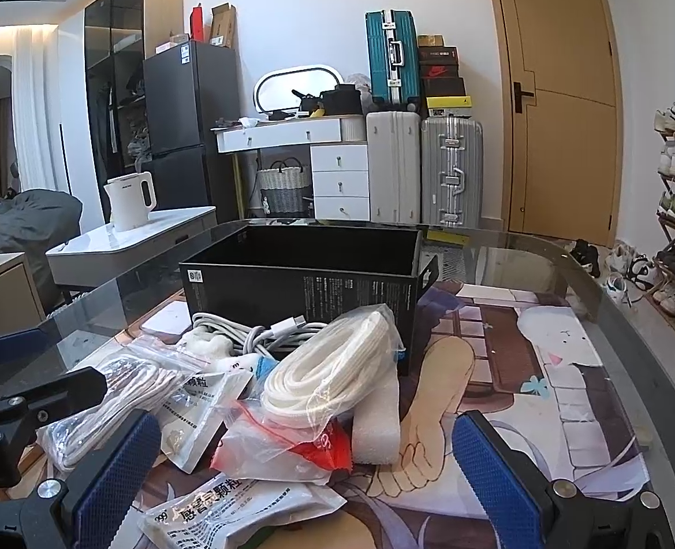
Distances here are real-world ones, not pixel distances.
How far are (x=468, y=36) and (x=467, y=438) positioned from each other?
2596mm

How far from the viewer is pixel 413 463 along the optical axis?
0.17 m

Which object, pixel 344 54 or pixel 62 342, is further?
pixel 344 54

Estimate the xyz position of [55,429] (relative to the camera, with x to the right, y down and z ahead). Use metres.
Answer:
(-0.164, 0.086, 0.143)

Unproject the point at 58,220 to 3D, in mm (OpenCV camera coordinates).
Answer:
(-1479, -344, 1460)

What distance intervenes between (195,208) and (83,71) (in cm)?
234.7

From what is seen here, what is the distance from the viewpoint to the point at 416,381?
0.23 metres

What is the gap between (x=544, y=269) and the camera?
460 mm

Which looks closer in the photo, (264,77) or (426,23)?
(426,23)

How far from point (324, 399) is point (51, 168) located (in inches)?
155.75

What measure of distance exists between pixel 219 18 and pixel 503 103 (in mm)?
2218

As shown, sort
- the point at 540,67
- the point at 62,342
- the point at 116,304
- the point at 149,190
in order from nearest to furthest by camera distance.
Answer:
the point at 62,342, the point at 116,304, the point at 149,190, the point at 540,67

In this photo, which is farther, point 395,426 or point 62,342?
point 62,342

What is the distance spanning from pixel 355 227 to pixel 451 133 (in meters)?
1.71

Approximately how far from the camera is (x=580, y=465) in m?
0.15

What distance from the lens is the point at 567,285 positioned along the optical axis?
39.7cm

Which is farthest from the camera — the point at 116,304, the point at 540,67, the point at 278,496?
the point at 540,67

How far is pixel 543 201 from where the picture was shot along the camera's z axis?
2.17m

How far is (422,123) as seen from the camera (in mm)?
1834

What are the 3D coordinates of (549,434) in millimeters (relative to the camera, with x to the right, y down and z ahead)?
(136, 94, 176)

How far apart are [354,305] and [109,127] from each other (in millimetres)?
3177

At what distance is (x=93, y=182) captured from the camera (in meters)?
2.61

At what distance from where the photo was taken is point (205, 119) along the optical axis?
84.66 inches
